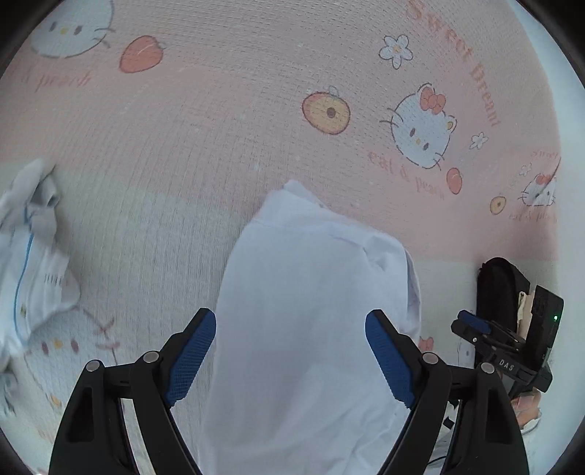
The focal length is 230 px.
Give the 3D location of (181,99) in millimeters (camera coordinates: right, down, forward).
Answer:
(-122, -165, 191)

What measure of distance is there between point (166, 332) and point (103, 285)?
6.6 centimetres

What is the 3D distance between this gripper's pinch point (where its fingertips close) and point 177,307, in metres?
0.097

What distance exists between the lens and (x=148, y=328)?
5.73 inches

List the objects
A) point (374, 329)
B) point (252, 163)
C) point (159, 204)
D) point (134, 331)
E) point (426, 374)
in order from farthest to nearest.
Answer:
point (252, 163), point (159, 204), point (134, 331), point (374, 329), point (426, 374)

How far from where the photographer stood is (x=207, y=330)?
100 mm

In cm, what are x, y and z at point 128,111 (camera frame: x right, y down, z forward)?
(-17.2, -14.4, 15.9)

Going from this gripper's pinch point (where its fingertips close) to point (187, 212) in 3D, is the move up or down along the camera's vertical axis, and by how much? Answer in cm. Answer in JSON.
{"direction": "up", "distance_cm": 6.5}

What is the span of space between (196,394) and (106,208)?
17.6 centimetres

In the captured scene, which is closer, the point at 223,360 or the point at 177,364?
the point at 177,364

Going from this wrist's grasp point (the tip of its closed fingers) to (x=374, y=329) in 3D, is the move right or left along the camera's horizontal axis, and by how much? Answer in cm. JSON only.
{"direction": "right", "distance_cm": 4.1}

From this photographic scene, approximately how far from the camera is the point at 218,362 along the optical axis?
162 millimetres

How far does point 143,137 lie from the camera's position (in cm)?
16.7

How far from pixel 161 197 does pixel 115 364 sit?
5.87 inches

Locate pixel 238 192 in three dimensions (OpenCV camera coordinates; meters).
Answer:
(-0.050, -0.052, 0.206)

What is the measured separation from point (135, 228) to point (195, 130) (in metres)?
0.116

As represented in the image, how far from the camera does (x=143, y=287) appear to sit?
0.151 m

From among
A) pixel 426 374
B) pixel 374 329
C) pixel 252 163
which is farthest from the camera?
pixel 252 163

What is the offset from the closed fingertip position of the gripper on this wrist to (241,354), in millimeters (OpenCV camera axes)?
(-41, 54, 39)

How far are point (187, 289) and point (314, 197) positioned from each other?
16.2 centimetres

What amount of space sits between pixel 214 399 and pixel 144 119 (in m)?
0.276

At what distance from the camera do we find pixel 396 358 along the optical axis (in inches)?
2.94

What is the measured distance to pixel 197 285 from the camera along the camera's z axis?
0.566ft

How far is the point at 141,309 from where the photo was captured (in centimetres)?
14.6

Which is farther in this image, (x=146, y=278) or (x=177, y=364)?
(x=146, y=278)

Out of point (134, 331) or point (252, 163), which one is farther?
point (252, 163)

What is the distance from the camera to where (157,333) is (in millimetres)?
148
